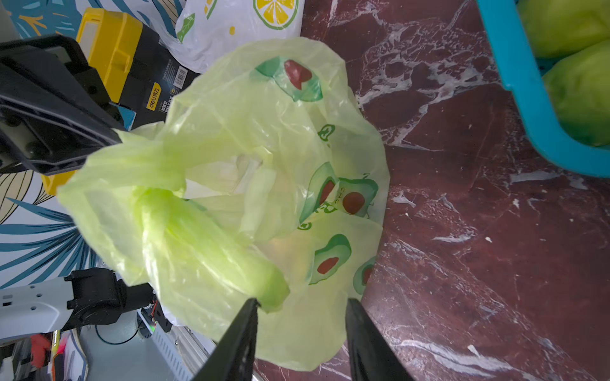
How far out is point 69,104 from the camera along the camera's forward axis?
0.126 m

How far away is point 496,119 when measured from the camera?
221 mm

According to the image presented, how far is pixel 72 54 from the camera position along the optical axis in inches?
6.42

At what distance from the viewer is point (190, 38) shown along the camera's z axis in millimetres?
383

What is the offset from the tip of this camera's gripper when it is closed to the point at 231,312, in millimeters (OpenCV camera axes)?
(-33, 4, 5)

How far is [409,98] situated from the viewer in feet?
0.875

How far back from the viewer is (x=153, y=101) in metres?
0.455

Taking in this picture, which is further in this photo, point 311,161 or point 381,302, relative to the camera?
point 381,302

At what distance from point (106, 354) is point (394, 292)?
28.89 inches

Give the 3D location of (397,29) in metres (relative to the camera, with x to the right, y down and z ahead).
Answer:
(0.130, -0.197, 0.285)

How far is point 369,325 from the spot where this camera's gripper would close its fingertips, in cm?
3.1

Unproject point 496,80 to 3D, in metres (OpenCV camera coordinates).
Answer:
(0.207, -0.105, 0.225)

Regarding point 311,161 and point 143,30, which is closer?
point 311,161

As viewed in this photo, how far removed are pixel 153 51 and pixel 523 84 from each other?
1.789 feet

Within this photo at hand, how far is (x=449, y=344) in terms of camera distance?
21.8 centimetres

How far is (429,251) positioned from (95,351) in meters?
0.853

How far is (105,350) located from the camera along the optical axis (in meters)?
0.554

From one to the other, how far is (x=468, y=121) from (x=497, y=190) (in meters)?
0.074

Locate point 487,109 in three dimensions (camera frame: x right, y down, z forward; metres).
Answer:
(0.198, -0.078, 0.226)

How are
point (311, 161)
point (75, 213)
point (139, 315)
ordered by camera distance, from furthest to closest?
point (139, 315), point (311, 161), point (75, 213)

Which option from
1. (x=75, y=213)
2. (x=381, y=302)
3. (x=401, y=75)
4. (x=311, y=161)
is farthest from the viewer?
(x=401, y=75)

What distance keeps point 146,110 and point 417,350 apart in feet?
1.941

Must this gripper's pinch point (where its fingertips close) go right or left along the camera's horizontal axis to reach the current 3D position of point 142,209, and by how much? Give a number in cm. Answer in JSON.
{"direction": "left", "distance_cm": 6.9}

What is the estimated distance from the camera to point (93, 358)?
1.896 ft

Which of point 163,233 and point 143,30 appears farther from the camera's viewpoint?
point 143,30

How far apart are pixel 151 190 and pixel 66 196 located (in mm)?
27

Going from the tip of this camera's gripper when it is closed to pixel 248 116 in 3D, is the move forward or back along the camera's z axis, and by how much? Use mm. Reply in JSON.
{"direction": "forward", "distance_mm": 31}
